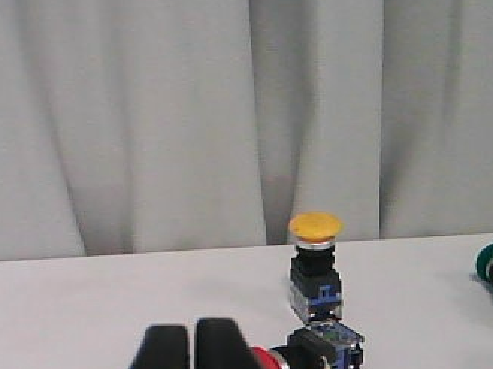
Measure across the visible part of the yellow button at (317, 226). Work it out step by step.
Actual size ≈ 3.7 cm
Edge pixels: (290, 229), (341, 224)
Size in pixels = √((341 - 290)² + (229 - 224)²) = 51 px
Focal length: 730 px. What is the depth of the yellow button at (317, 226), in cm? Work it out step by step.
Distance from the camera = focal length × actual size / size in pixels = 730 × 3.7 / 51 = 53.0 cm
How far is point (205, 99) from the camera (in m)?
0.62
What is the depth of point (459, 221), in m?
0.68
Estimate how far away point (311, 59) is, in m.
0.60
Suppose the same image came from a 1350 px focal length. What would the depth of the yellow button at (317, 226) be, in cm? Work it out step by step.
Distance from the camera = focal length × actual size / size in pixels = 1350 × 3.7 / 51 = 97.9 cm
